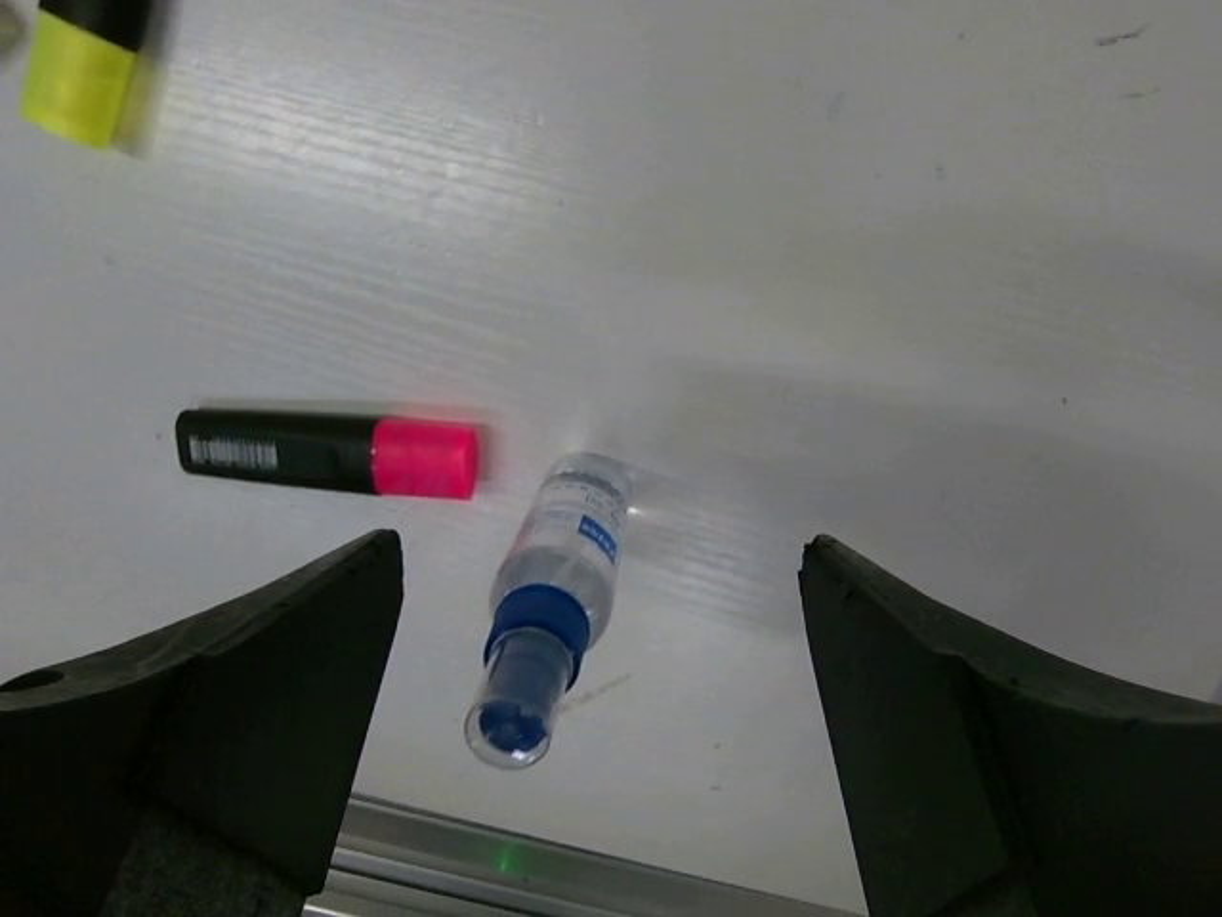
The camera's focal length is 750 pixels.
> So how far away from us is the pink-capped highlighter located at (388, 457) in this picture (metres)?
0.249 m
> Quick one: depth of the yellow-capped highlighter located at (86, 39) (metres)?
0.218 m
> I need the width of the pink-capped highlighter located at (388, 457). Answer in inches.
1.0 in
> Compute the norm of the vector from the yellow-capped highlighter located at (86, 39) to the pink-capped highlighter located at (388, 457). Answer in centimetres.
14.9 cm
